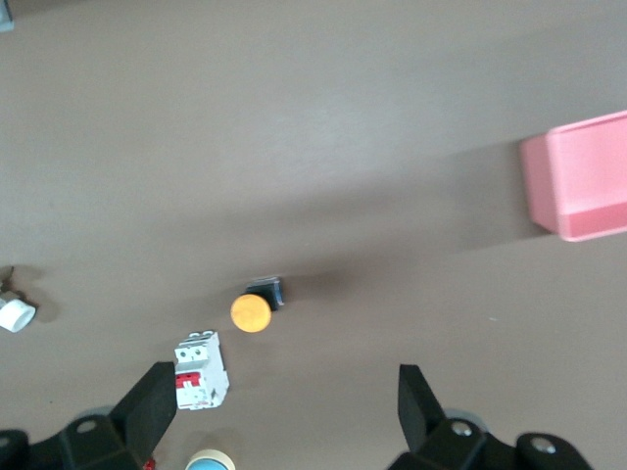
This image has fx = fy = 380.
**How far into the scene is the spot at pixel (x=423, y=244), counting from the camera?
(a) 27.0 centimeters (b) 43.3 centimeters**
b

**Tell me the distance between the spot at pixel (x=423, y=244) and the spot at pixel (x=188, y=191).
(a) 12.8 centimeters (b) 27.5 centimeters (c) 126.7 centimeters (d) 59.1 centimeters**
b

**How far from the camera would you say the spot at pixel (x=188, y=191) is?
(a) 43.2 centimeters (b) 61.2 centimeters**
a

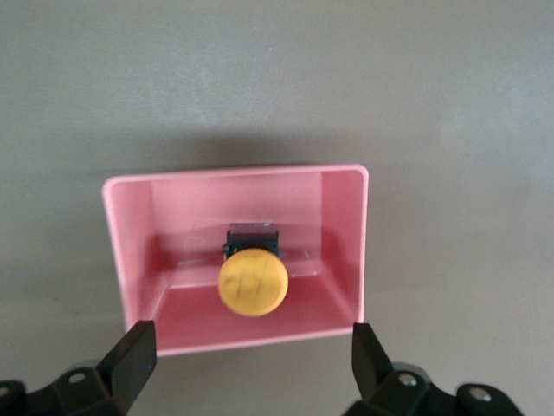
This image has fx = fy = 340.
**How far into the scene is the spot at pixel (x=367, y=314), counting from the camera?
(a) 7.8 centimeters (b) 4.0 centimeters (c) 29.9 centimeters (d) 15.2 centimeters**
c

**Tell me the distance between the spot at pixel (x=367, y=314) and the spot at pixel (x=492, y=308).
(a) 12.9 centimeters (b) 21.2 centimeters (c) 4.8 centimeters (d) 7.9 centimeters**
a

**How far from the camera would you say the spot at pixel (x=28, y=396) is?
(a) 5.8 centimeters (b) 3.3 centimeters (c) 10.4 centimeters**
c

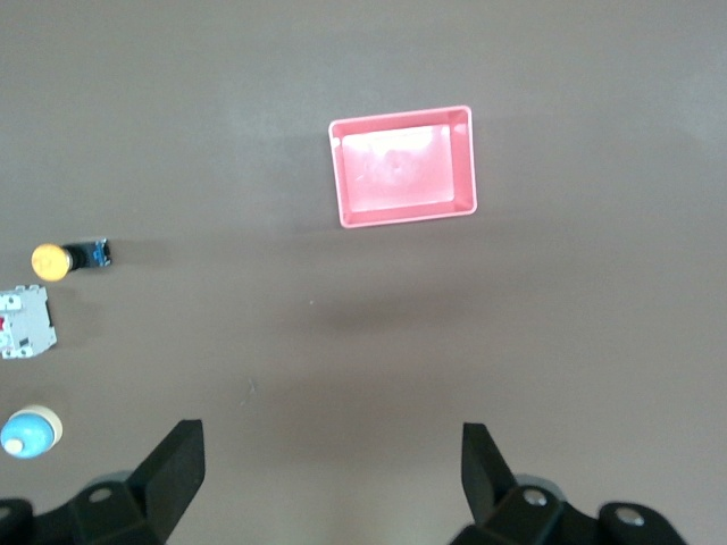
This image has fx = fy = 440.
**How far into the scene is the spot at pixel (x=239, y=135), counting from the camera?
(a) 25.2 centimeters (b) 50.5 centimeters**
b

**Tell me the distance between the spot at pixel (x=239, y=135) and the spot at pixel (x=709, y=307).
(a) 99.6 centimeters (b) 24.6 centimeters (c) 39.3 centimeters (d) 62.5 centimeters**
d

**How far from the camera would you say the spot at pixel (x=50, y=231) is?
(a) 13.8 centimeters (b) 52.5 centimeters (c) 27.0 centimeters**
b

